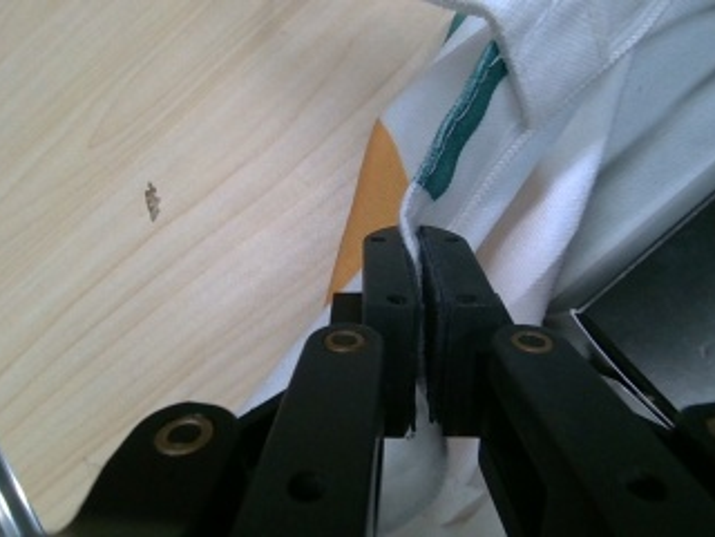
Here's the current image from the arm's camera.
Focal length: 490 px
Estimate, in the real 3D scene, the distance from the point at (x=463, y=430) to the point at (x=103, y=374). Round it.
16cm

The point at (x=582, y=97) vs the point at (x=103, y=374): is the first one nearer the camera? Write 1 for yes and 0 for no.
1

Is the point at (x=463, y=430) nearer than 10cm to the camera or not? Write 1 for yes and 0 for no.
1

